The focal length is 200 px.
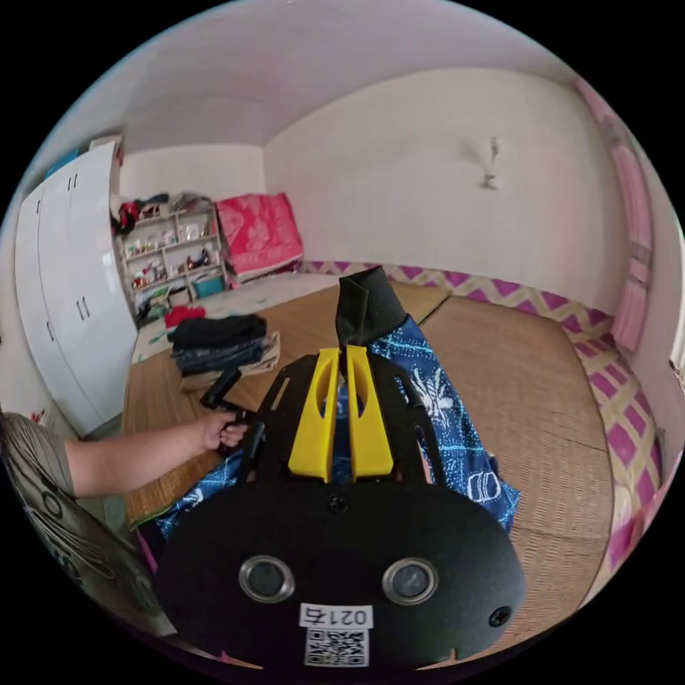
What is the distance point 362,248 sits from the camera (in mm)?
1954

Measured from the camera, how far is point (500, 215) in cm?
102.2

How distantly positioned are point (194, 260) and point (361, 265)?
2.11 meters

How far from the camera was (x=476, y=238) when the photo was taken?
123.2 cm

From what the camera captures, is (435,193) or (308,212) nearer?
(435,193)

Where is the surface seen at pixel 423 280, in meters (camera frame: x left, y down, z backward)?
(-0.712, -0.601, -1.681)

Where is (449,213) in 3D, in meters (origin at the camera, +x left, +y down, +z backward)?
(-0.837, -1.060, -1.268)

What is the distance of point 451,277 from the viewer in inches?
59.10

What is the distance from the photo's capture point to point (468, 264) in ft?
4.49

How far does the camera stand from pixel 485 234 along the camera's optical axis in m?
1.17

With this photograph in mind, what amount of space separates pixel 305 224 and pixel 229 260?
105.5 centimetres

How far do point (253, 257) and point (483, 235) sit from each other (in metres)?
2.42

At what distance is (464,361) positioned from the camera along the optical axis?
2.449 feet

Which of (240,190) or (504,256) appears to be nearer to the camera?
(504,256)

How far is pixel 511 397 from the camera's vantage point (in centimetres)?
53.9

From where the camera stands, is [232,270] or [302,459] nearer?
[302,459]

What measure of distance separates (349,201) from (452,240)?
1.12 meters
